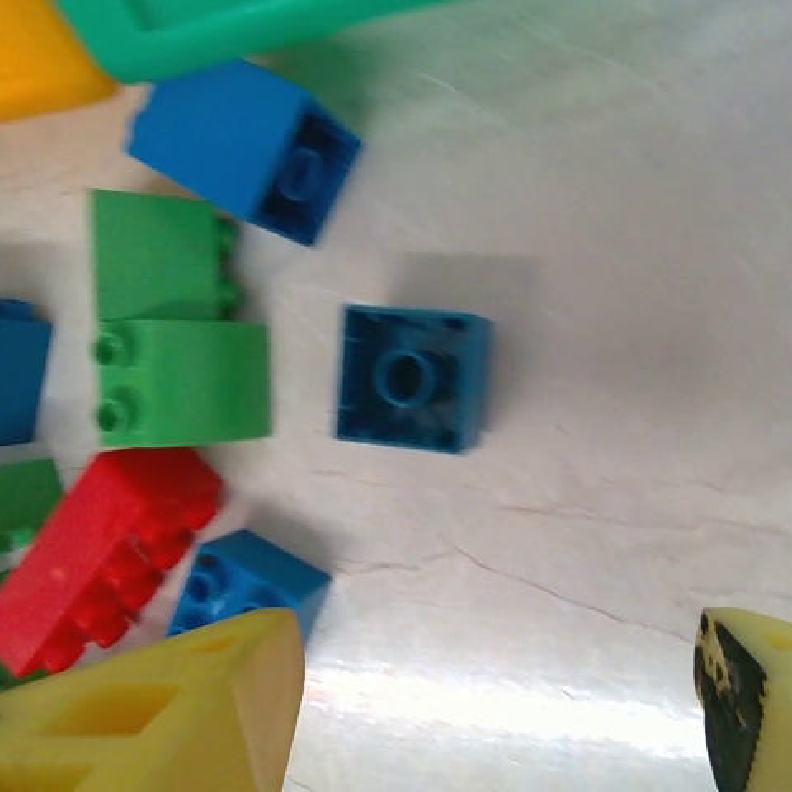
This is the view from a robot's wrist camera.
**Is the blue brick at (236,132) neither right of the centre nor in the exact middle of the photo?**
yes

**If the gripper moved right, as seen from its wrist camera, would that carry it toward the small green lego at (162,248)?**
no

